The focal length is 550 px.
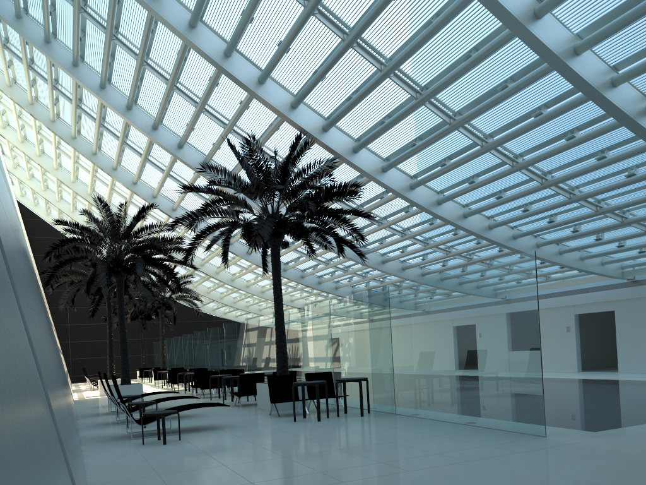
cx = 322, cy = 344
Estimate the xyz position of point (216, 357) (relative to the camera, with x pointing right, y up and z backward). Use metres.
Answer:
(-4.67, -0.53, -24.16)

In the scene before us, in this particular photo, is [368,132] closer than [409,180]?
Yes

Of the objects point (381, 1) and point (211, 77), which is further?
point (211, 77)

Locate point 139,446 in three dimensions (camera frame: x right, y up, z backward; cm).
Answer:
(-300, -165, -897)

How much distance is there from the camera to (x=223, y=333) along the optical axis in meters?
23.6

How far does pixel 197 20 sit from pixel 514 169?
798cm

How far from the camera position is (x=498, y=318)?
27.9 ft

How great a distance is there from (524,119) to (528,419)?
6955 mm

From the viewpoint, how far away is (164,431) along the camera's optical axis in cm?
897

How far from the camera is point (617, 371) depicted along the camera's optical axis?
2091cm

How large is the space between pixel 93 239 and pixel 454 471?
14.2 meters

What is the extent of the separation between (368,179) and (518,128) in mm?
4864

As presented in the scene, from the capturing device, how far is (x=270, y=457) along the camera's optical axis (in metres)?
7.38

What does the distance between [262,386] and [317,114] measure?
23.2 feet

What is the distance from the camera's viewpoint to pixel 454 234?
1771 centimetres

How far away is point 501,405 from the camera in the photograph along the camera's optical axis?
8.54m

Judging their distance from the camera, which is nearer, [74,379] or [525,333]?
[525,333]

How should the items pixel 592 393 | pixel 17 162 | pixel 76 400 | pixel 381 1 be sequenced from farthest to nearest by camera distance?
pixel 17 162
pixel 76 400
pixel 592 393
pixel 381 1

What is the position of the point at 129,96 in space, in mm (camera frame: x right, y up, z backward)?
(-6002, 7711, -17073)

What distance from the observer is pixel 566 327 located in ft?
71.4

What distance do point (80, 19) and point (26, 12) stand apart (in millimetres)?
3273

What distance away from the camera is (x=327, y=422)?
10.7m

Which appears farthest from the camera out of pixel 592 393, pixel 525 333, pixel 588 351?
pixel 588 351
